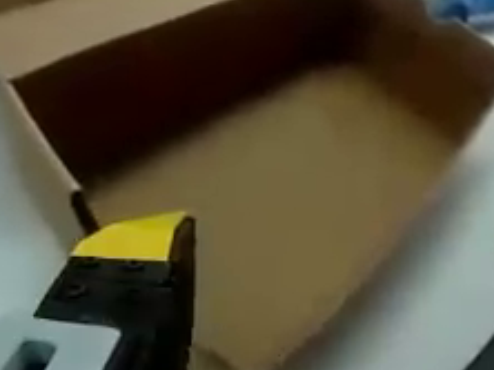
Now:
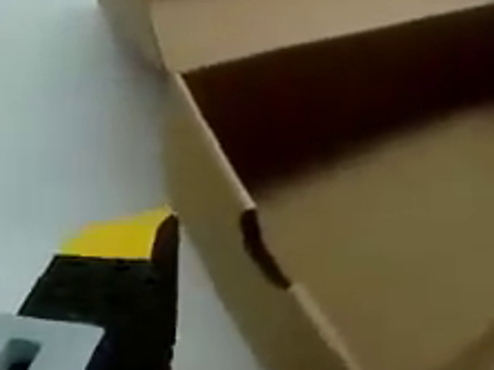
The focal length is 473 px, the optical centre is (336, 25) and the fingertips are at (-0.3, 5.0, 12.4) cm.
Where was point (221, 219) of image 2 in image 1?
[63, 207]
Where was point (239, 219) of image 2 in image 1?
[71, 203]
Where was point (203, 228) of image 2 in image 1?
[59, 220]
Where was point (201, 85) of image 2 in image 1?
[27, 90]
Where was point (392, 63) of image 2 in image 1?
[212, 43]
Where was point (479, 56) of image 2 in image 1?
[301, 27]
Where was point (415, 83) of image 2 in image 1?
[239, 59]
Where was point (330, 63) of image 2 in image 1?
[154, 51]
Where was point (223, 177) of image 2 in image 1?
[53, 168]
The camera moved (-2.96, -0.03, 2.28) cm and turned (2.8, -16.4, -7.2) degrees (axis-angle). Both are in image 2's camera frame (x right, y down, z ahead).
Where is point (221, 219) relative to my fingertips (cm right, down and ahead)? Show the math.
Same point in image 1: (63, 207)
Lens distortion: too large to triangulate
Depth by eye ≈ 15.5 cm
Right of the camera ≈ -4.1 cm
Down from the camera ≈ 6.9 cm
From the fingertips = (right, down, depth) - fingertips = (-4.1, 6.9, 15.5) - (-0.3, 5.0, 12.4) = (-3.8, 1.9, 3.1) cm
Would closing now pinch that exact spot? no
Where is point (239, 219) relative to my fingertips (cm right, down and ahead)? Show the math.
Same point in image 1: (71, 203)
Lens distortion: too large to triangulate
Depth by eye ≈ 14.0 cm
Right of the camera ≈ -3.1 cm
Down from the camera ≈ 6.2 cm
From the fingertips = (right, down, depth) - fingertips = (-3.1, 6.2, 14.0) - (-0.3, 5.0, 12.4) = (-2.8, 1.2, 1.6) cm
Would closing now pinch that exact spot? no
